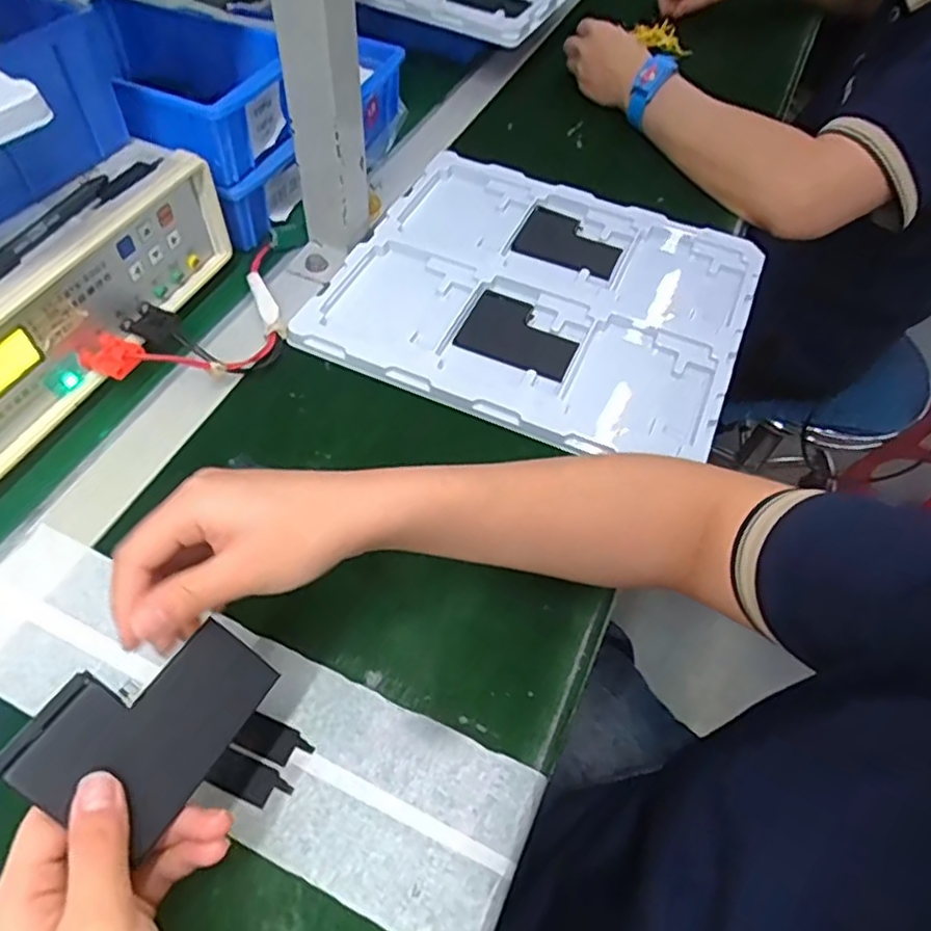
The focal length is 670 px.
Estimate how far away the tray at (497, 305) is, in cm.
55.2
